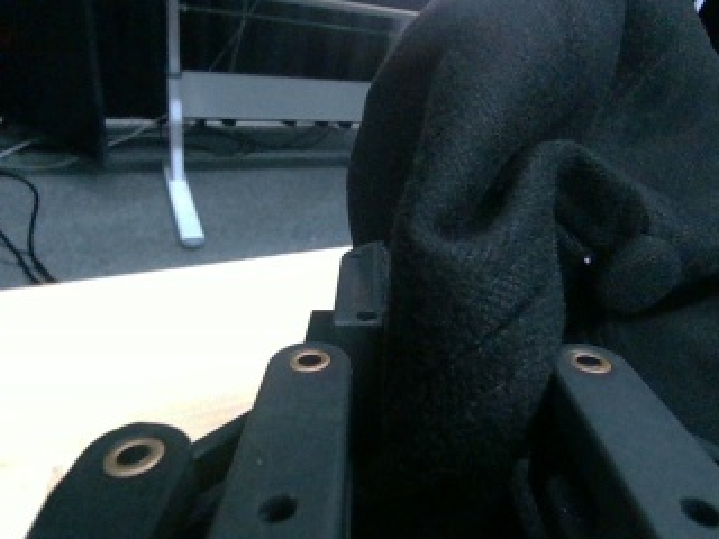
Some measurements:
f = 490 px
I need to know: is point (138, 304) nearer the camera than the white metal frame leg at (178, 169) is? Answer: yes
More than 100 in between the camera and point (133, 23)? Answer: no
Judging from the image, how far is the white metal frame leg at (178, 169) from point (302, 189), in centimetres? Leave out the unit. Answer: 44.1
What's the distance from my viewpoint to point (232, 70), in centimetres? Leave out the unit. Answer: 176.3
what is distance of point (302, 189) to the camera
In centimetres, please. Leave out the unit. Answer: 185.2
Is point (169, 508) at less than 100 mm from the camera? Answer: yes
